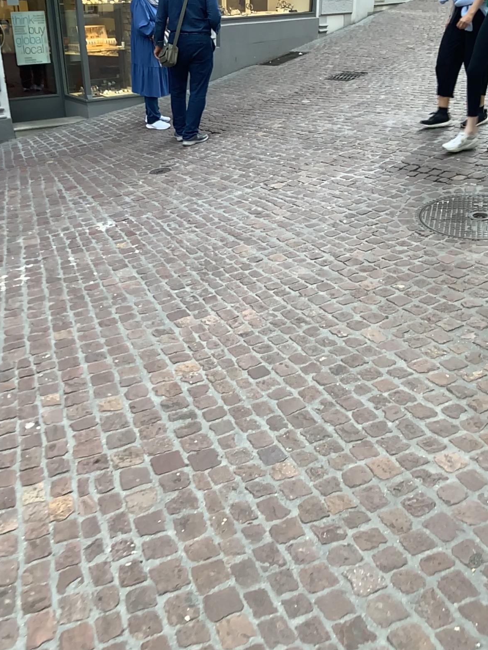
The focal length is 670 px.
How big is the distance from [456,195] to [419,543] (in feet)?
9.94

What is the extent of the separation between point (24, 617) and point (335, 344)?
64.3 inches

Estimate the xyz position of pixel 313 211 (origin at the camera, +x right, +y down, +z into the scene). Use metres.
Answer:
(0.46, -0.75, 4.39)

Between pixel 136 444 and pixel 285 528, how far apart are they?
0.67 meters

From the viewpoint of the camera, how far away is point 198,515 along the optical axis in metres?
2.04

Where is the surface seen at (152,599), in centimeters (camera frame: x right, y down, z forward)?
(-24, 73, 178)

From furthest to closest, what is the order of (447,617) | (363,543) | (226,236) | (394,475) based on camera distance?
1. (226,236)
2. (394,475)
3. (363,543)
4. (447,617)

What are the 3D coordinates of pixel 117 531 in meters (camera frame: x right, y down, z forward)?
(-0.38, 0.62, 2.01)

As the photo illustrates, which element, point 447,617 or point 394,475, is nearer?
point 447,617

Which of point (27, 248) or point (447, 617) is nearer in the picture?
point (447, 617)

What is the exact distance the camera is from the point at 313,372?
270cm

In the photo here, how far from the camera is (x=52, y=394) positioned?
8.89 ft

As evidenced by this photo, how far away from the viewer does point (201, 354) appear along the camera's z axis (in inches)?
114

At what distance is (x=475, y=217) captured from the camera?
159 inches

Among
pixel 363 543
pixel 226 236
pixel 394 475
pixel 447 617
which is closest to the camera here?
pixel 447 617

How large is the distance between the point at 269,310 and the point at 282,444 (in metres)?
1.01

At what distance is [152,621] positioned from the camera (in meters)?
1.72

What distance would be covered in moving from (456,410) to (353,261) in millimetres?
1411

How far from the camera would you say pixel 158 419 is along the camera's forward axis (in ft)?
8.20

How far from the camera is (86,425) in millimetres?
2496

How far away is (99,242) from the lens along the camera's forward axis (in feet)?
14.1

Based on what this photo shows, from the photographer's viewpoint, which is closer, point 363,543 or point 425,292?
point 363,543

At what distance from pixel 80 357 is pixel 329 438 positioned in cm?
123
